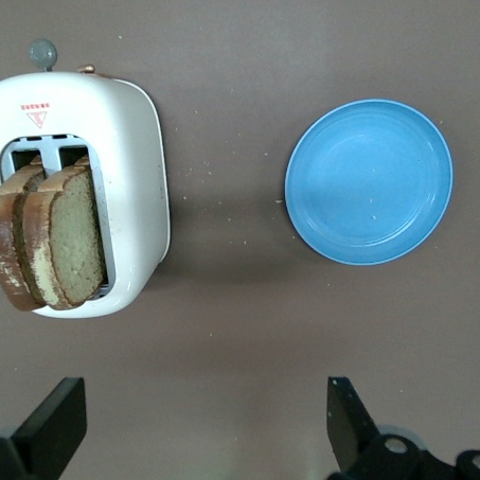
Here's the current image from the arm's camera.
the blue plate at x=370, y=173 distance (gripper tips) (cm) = 40.1
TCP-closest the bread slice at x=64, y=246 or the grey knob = bread slice
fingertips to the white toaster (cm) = 26.5
